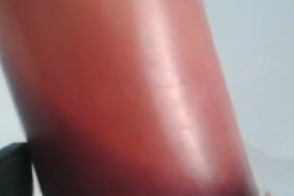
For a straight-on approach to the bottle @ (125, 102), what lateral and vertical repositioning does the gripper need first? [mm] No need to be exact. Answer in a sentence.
10 mm to the left and 40 mm up should do it.
